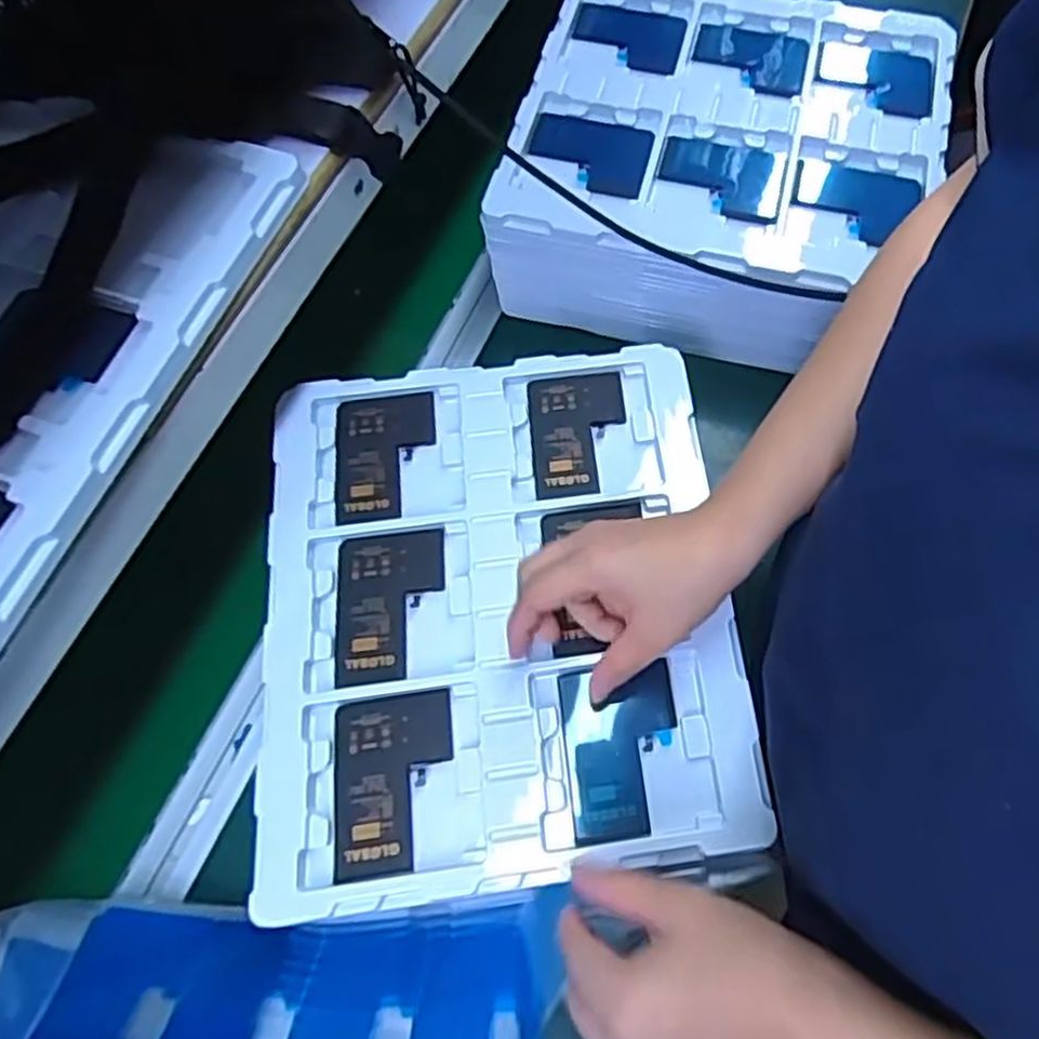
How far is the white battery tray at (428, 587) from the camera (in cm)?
50.5
